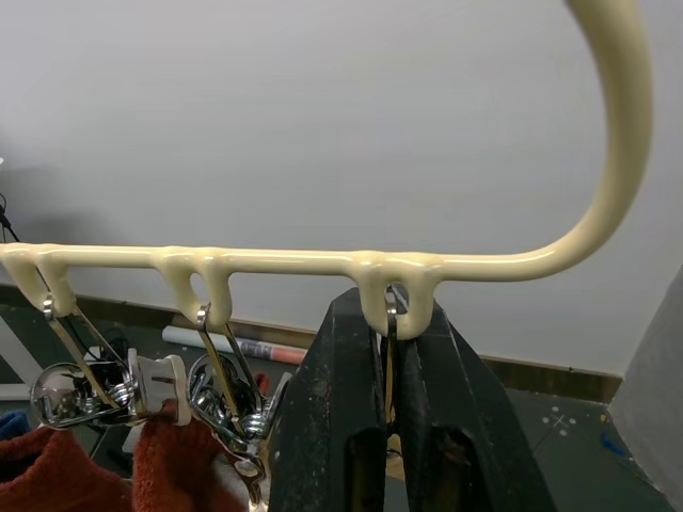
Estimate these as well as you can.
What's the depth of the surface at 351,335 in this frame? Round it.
about 3 in

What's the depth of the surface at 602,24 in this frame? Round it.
about 2 in

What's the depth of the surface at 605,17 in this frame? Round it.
about 2 in

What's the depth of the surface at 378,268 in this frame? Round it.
about 3 in

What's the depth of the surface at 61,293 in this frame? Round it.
about 4 in

